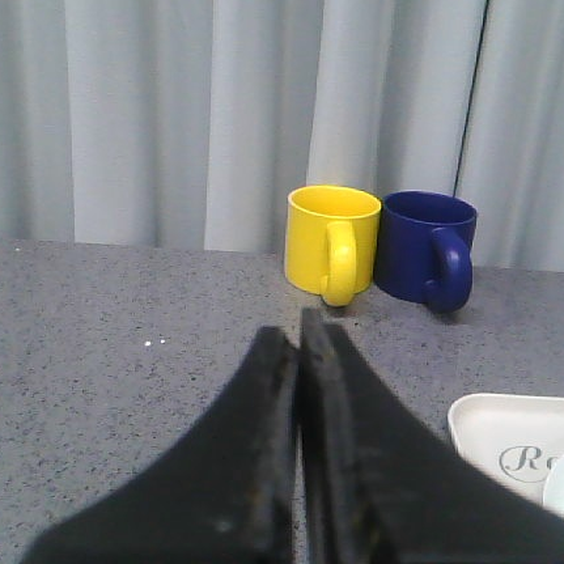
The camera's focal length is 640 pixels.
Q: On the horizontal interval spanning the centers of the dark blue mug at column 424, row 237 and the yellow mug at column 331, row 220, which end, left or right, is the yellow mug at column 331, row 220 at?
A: left
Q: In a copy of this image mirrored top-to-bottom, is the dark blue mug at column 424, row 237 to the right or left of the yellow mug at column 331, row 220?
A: right
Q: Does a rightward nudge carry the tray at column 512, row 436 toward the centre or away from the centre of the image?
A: away from the centre
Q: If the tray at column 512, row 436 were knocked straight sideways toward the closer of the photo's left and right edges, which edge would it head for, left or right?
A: right
